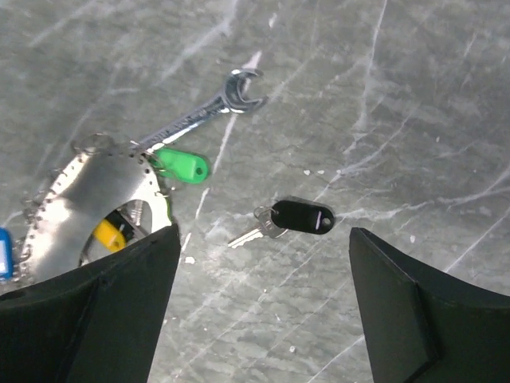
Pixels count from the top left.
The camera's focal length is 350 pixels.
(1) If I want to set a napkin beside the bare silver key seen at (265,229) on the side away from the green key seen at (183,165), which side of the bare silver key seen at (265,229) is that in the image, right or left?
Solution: right
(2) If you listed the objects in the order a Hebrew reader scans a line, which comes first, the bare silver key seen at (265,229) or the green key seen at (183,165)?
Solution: the bare silver key
